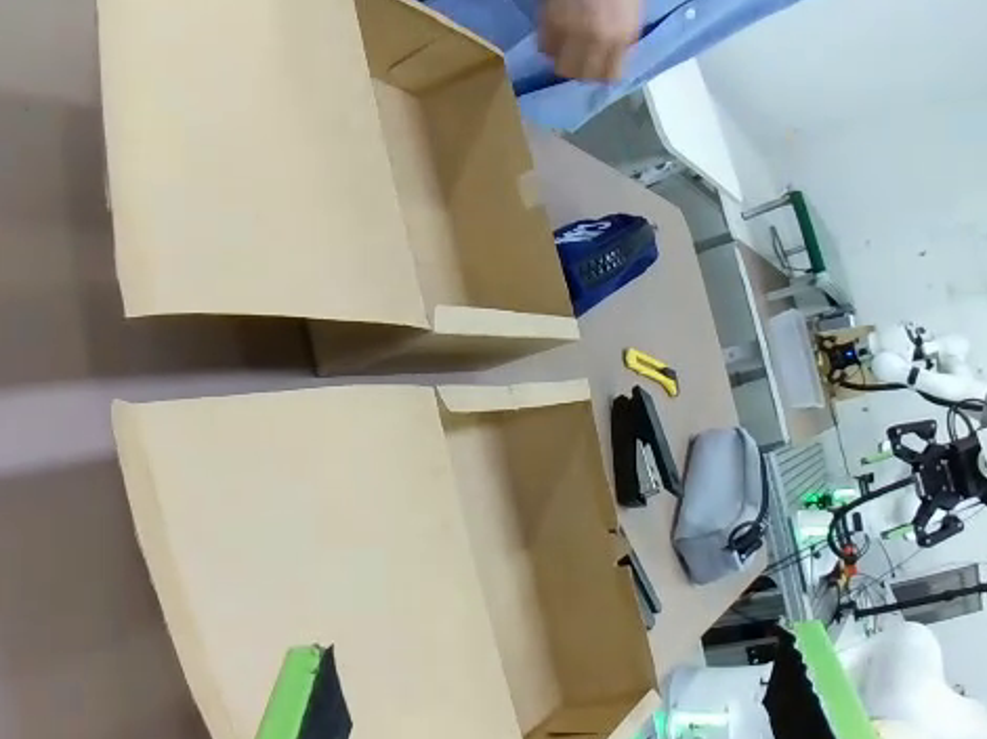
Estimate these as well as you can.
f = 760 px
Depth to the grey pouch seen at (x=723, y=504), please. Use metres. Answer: 0.852 m, roughly.
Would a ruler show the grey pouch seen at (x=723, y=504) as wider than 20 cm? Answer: No.
